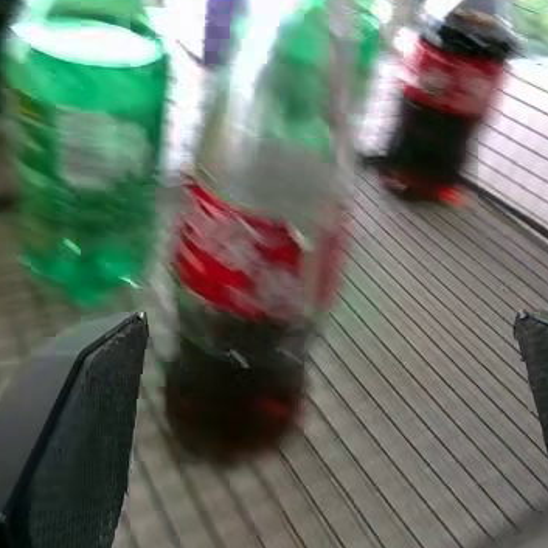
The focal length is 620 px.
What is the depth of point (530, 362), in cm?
9.8
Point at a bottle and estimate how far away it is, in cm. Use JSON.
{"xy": [84, 53], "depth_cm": 20.8}
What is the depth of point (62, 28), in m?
0.207
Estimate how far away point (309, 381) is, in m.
0.265
